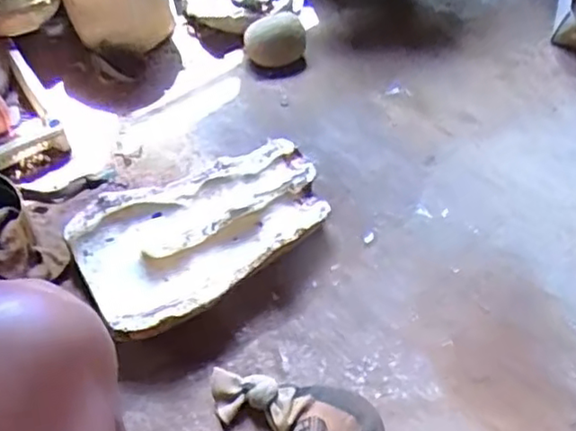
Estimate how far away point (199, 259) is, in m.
0.88
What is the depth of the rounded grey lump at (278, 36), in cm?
112.2
